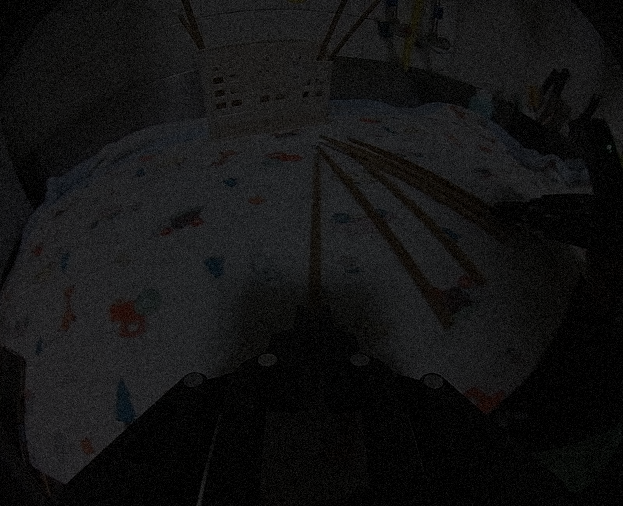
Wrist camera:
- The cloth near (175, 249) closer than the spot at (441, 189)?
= Yes
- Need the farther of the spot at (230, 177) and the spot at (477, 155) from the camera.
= spot at (477, 155)
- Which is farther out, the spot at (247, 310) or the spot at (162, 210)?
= spot at (162, 210)
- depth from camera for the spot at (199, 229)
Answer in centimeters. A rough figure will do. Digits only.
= 18
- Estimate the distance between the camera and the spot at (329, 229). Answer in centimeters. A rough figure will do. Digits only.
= 18
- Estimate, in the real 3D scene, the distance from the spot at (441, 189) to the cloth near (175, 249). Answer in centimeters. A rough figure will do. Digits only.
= 25
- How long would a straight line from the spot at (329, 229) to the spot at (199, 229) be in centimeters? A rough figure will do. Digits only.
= 10
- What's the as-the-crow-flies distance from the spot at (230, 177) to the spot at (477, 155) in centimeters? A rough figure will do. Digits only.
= 38
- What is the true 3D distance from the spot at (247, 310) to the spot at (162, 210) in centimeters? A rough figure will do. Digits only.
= 14
